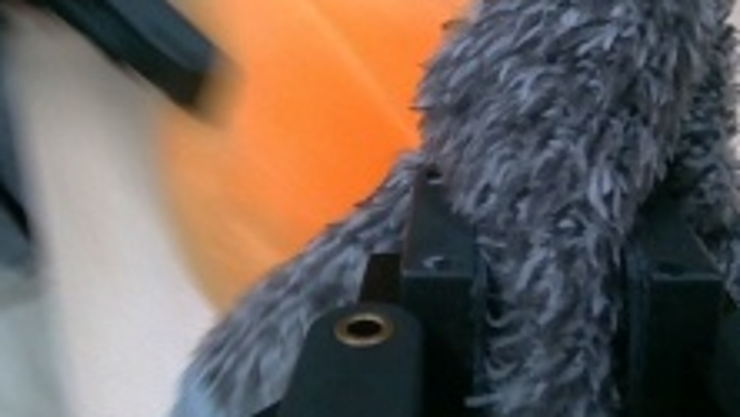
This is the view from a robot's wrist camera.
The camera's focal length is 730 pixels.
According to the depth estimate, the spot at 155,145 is 28.0cm from the camera.
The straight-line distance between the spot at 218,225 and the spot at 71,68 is 21.1cm.
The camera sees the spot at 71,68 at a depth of 31.7cm.
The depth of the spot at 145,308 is 24.0cm.
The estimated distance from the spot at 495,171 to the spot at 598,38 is 1.8cm.
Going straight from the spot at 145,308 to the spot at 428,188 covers 17.4cm.
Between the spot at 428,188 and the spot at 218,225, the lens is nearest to the spot at 428,188.
